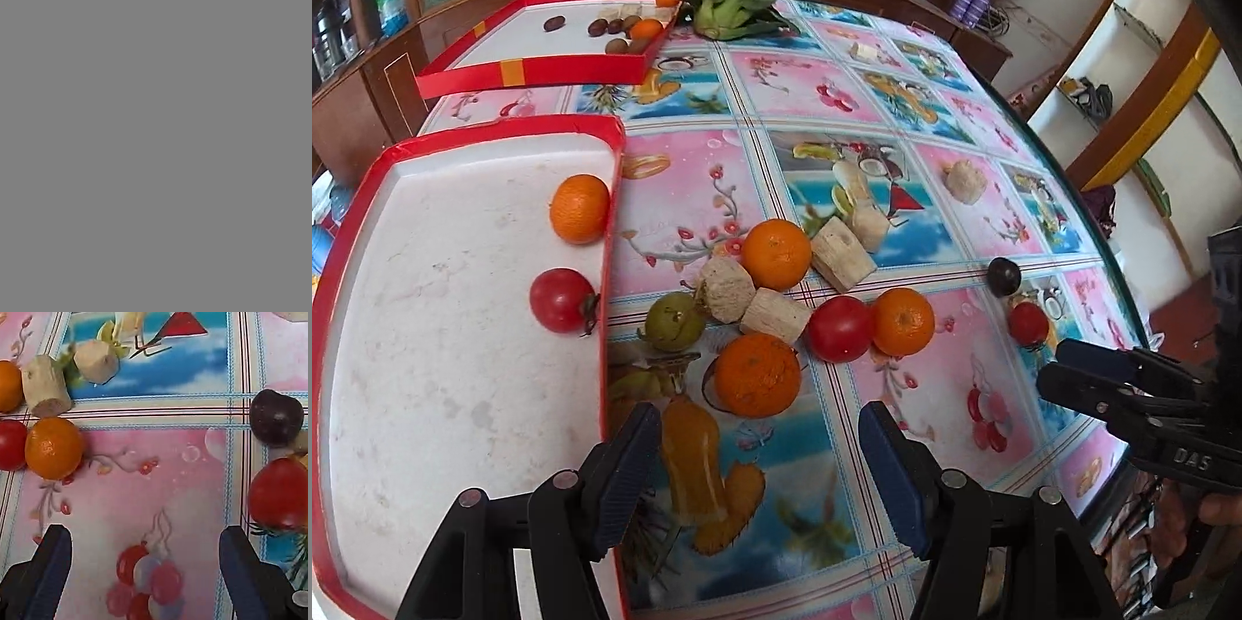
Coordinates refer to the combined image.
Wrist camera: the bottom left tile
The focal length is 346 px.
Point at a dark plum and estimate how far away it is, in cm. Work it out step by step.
Pixel: (276, 417)
Edge pixels: (265, 446), (283, 394)
Size in the image = √((283 - 265)² + (446 - 394)²) = 55 px
Physical size ≈ 2.7 cm
Distance from the camera = focal length · physical size / size in the image = 346 · 2.7 / 55 = 17.0 cm
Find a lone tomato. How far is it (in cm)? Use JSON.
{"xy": [281, 492], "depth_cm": 14.1}
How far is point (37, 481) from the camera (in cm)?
20.7
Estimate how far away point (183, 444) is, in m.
0.191
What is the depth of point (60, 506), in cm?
19.6
